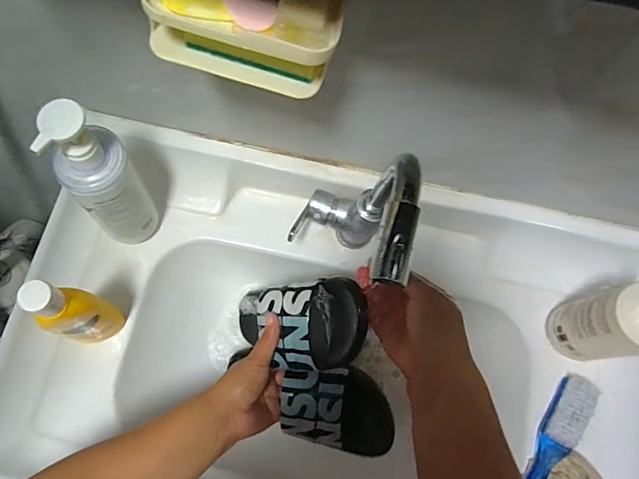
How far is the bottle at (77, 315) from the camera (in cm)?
48.3
